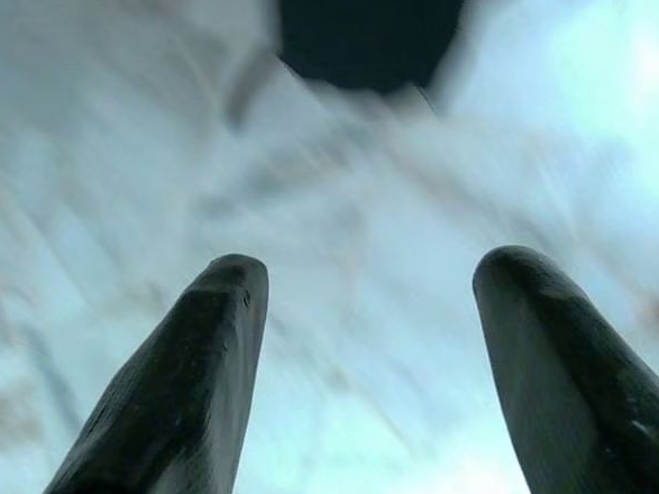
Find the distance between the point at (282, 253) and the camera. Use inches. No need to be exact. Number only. 30
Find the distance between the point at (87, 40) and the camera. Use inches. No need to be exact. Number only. 35
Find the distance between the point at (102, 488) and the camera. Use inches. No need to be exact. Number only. 2
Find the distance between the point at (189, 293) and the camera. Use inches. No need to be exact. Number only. 3
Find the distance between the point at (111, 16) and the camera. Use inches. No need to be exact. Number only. 35
